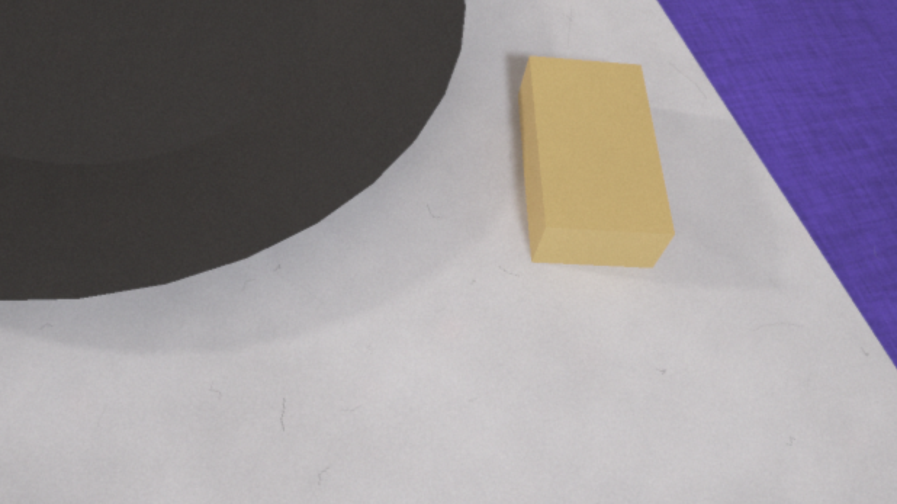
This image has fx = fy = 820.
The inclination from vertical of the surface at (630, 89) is 90 deg.
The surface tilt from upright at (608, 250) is 0 deg.
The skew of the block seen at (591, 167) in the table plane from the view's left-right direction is 89 deg.
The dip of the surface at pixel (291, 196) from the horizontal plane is 13 deg.
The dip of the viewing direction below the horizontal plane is 59 deg.
